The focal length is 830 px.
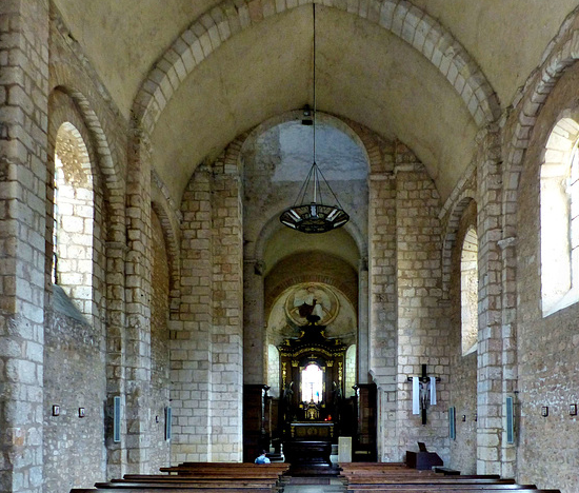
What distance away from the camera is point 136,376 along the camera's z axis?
1364cm

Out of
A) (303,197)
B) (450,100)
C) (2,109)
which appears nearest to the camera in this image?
(2,109)

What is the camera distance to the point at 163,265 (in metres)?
18.5

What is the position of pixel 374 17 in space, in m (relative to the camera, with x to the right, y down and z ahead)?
(1.54, -4.17, 15.13)

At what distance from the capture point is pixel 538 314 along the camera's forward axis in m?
11.7

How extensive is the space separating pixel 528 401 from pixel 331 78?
29.9ft

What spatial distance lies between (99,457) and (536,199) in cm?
759

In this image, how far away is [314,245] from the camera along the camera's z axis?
28.9 meters

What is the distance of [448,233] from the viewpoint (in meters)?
18.3

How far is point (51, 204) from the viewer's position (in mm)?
10685

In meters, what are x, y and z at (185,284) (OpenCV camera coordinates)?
(-2.40, 0.89, 19.25)

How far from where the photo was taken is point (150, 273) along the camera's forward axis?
15.1 meters

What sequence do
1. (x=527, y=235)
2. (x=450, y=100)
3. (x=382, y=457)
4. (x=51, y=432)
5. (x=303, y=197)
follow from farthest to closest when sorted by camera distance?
(x=303, y=197) → (x=382, y=457) → (x=450, y=100) → (x=527, y=235) → (x=51, y=432)

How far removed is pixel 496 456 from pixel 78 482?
633 centimetres

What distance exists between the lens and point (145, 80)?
14.2m

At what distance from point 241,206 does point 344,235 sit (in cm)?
667

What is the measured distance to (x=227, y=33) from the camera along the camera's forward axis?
48.8ft

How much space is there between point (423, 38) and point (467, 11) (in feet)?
5.17

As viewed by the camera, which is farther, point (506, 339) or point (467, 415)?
point (467, 415)

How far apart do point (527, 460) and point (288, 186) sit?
13.1 m

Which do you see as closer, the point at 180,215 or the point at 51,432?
the point at 51,432

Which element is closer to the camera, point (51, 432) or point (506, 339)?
point (51, 432)

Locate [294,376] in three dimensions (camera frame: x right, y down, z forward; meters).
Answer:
(0.19, 5.23, 33.43)
